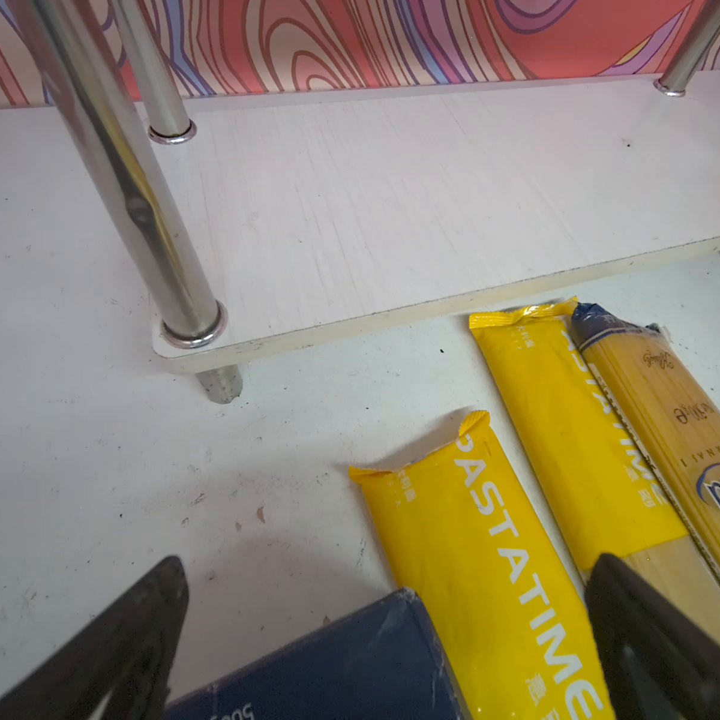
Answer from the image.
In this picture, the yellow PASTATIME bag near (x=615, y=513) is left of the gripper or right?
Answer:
right
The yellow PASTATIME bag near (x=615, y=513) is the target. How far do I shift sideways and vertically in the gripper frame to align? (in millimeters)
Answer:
123mm right; 78mm down
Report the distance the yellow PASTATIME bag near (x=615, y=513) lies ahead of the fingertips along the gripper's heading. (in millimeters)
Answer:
91mm
